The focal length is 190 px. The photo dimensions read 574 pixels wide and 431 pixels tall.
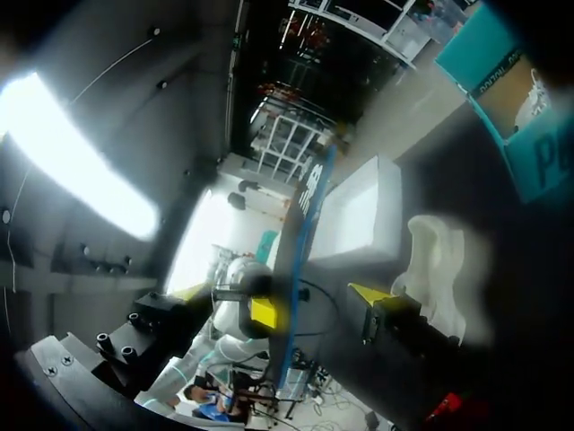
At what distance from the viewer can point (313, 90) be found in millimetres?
3907

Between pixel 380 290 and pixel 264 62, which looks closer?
pixel 380 290

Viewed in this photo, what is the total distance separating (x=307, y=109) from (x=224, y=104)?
1.921 metres

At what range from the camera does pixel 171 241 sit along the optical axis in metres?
4.322

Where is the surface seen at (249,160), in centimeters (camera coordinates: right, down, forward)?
(-92.1, -168.7, 531.3)

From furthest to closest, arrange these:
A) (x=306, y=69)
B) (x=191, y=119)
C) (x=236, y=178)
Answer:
(x=236, y=178) > (x=306, y=69) > (x=191, y=119)

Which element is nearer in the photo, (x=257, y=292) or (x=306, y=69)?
(x=257, y=292)

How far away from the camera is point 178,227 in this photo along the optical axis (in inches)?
174.47

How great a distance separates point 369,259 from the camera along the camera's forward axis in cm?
46.7

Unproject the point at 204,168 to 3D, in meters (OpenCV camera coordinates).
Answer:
(-2.181, -1.402, 4.914)

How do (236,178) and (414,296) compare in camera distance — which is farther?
(236,178)

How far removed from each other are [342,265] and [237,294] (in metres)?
0.480

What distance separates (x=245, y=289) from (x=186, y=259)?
4.764 metres

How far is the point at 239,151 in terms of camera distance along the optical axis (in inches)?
211.15

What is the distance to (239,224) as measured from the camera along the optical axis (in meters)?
4.728

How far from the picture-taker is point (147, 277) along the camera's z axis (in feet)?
12.310

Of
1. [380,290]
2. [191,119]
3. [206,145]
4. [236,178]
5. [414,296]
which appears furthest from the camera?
[236,178]

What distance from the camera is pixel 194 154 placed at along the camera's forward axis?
421.5 centimetres

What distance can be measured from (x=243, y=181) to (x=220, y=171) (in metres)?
0.777

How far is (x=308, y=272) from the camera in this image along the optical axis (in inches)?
36.62

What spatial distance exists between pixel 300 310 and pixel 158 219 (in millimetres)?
4349

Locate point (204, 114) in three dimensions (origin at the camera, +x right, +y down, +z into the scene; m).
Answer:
(-1.650, -2.236, 3.418)

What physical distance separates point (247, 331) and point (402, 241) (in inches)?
15.77
